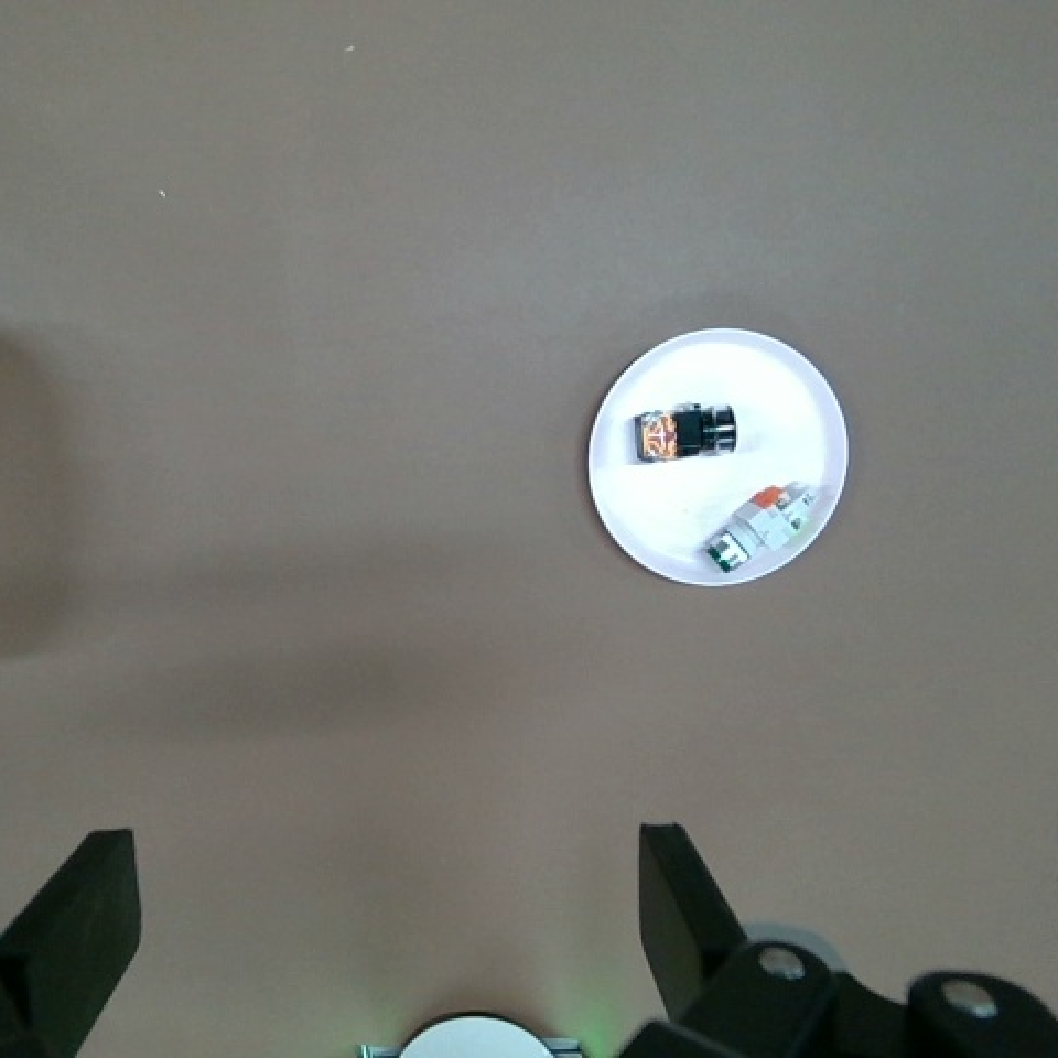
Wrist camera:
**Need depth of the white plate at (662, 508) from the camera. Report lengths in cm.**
About 63.2 cm

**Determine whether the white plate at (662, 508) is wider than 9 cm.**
Yes

